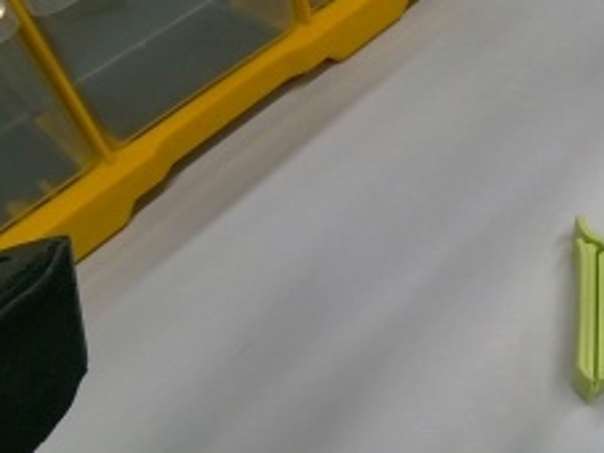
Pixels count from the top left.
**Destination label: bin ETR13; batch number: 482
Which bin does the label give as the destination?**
The label gives bin ETR13 as the destination.

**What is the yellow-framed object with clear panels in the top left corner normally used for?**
It is normally used for storing and organizing small items.

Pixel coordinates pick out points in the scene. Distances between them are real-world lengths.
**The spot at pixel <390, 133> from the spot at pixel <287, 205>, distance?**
2.4 inches

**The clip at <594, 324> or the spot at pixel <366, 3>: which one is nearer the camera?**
the clip at <594, 324>

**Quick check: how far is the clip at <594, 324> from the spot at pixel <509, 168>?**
3.3 inches

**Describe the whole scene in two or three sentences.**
A yellow-framed container with clear panels sits at the top left on a pale, whitish-grey surface. A lime-green plastic piece is partly visible at the right edge, and a dark gripper finger juts in at the lower left. Most of the surface between them is empty.

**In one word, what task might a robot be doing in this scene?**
Sorting

